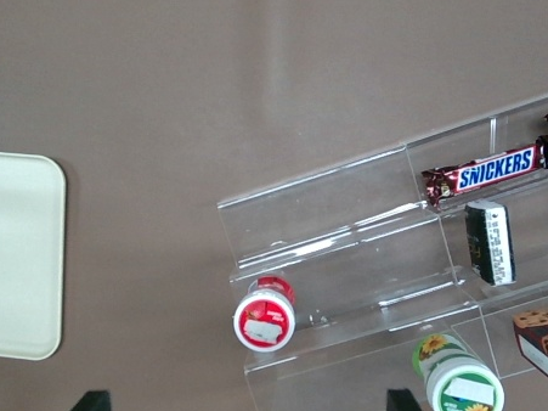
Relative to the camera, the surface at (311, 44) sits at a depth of 22 inches.
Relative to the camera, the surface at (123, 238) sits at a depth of 24 inches.
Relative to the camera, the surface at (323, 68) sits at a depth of 22 inches.
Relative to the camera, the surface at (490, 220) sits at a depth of 17 inches.
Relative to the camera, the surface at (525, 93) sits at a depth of 22 inches.
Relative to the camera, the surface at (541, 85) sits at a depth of 22 inches.
